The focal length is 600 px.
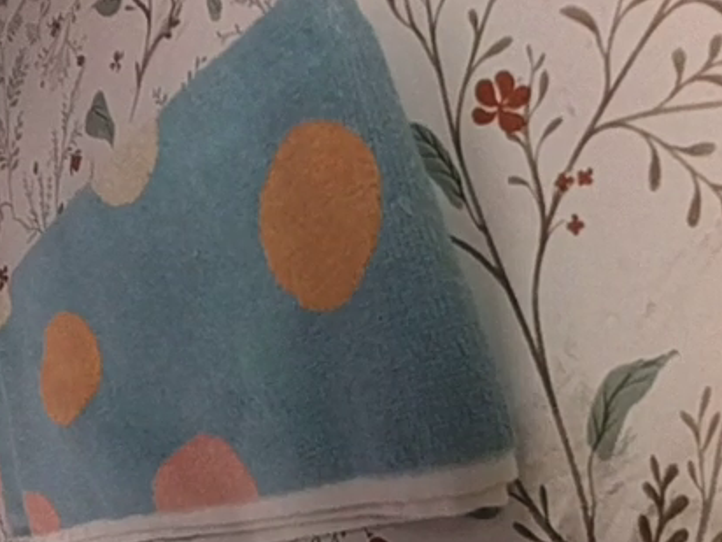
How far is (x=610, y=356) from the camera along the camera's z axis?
11.5 centimetres

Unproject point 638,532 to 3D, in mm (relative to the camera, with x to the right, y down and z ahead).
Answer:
(58, 54, 108)

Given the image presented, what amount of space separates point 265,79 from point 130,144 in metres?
0.062

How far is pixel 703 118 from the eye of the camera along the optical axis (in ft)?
0.348

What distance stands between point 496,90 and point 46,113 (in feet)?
0.796

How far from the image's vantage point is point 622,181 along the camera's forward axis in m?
0.116

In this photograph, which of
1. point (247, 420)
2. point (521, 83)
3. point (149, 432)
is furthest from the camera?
point (149, 432)

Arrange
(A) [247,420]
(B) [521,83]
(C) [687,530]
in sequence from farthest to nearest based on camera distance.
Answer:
(A) [247,420] > (B) [521,83] > (C) [687,530]

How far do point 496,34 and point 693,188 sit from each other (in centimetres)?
5.9

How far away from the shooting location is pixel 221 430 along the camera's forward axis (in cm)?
16.0

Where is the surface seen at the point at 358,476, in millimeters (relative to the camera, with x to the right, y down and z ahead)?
(-1, 47, 132)

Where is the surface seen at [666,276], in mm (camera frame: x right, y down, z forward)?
(61, 0, 109)

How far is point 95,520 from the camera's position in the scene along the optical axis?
199 mm

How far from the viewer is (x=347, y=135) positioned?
0.132m

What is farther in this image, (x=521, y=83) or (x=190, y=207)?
(x=190, y=207)

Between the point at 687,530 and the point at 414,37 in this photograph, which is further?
the point at 414,37

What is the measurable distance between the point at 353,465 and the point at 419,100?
9.0 cm

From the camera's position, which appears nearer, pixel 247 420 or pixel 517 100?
pixel 517 100

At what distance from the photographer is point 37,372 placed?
0.737 feet

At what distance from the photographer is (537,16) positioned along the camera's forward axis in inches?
5.05

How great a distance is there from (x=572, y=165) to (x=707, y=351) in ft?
0.158

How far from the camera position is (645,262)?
4.42 inches
